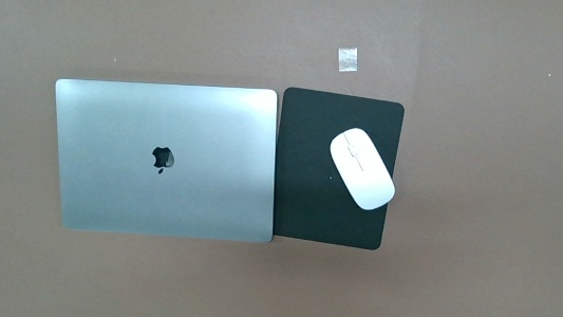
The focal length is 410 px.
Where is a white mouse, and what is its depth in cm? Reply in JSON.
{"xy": [360, 166], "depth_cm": 53.1}
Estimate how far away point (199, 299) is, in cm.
60.7
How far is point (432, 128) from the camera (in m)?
0.550
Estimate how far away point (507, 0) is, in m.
0.518
